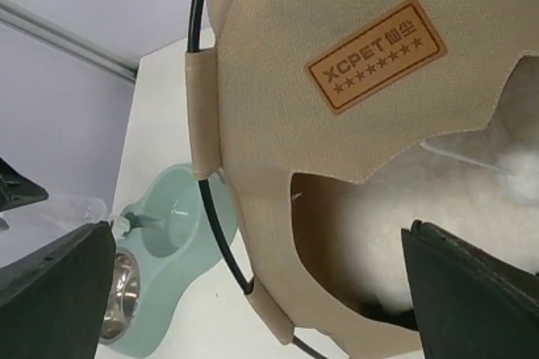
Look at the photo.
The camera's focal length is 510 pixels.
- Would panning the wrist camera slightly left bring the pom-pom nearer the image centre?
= no
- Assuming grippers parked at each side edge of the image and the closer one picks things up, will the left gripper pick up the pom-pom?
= no
